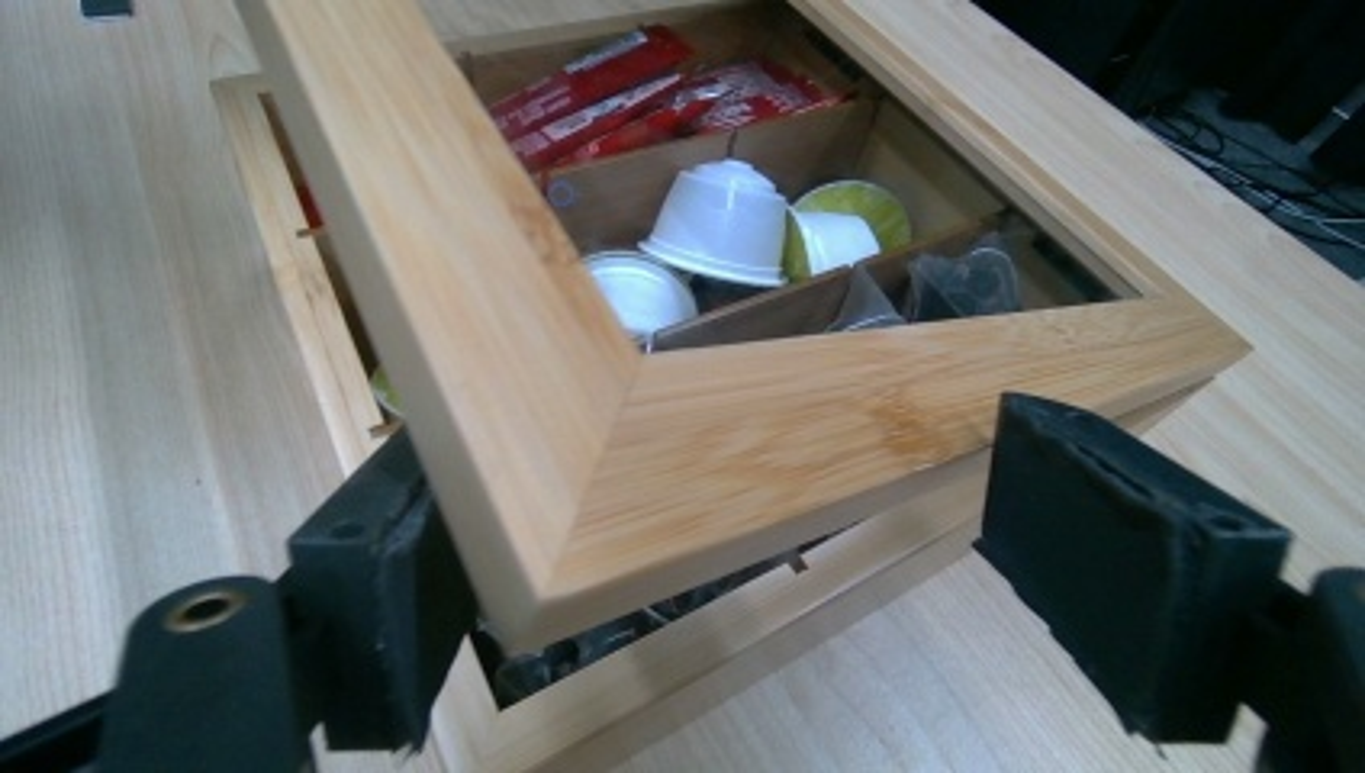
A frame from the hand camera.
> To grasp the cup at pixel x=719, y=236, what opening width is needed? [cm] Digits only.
4.0
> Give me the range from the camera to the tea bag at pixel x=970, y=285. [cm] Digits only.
21.3
